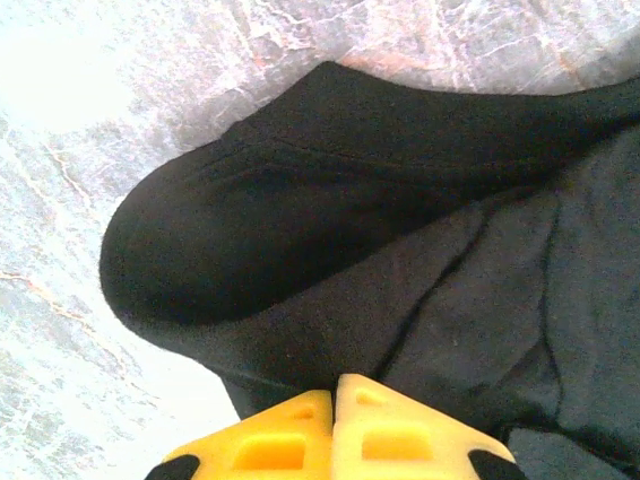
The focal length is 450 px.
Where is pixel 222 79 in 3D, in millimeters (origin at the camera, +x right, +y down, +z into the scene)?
(-26, -43, 120)

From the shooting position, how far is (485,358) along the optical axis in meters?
0.14

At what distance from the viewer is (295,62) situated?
4.65 inches

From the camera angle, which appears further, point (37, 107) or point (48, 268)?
point (48, 268)

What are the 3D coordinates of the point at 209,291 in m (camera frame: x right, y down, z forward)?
(-0.032, 0.015, 0.132)

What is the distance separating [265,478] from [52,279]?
12.0cm

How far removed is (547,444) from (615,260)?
76mm

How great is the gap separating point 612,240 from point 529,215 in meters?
0.03

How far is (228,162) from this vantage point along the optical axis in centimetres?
12.3

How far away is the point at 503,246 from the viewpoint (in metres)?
0.13

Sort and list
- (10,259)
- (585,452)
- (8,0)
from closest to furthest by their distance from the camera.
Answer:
(8,0), (10,259), (585,452)

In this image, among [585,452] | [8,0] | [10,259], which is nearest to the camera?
[8,0]

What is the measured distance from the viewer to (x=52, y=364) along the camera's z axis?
0.533 feet

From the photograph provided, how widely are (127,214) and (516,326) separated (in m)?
0.12

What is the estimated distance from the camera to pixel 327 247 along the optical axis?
13.3 cm

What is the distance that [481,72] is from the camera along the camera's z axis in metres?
0.12

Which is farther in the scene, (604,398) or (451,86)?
(604,398)

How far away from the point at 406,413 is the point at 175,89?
100 millimetres

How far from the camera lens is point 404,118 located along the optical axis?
0.12 meters

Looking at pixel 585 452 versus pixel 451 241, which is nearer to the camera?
pixel 451 241

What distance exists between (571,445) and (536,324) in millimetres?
59

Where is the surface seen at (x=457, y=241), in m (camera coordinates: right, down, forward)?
(0.040, 0.000, 0.130)

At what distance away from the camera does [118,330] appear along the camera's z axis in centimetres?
15.6
